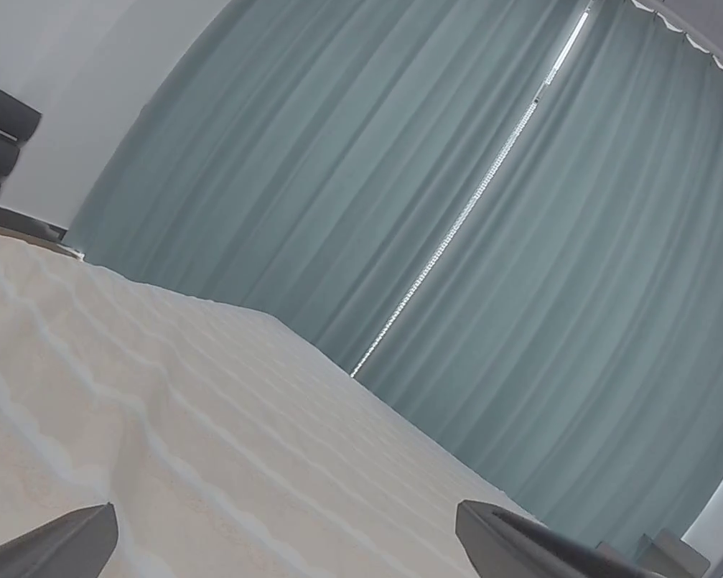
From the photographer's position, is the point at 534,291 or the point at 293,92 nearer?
the point at 534,291

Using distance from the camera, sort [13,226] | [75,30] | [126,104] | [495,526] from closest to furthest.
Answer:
[495,526], [75,30], [13,226], [126,104]

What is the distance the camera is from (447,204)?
145.5 cm

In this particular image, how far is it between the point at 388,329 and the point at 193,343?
101.6 centimetres

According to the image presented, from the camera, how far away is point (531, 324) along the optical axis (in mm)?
1355

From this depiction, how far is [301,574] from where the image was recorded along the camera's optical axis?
17.9 centimetres

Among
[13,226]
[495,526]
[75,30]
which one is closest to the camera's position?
[495,526]

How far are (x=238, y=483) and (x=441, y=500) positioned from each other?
42.1cm

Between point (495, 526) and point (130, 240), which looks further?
point (130, 240)

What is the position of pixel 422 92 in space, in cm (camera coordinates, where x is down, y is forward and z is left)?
(-84.6, 154.3, -28.3)

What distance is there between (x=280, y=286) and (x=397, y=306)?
0.47 metres

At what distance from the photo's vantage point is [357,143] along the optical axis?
60.55 inches

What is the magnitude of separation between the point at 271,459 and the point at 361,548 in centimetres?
10.6

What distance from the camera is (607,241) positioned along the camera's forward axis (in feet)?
4.53

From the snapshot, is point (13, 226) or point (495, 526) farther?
point (13, 226)

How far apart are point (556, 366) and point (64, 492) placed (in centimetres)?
149.9

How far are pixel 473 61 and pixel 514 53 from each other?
8.01 inches

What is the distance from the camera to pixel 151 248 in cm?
156.5

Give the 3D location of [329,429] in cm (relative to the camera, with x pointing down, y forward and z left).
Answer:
(19.1, 48.3, 4.0)

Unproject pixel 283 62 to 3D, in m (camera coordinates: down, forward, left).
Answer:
(-1.107, 1.643, 0.336)

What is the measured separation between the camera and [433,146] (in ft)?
4.92

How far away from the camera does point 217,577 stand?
0.14 metres

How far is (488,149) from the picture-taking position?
1.47m
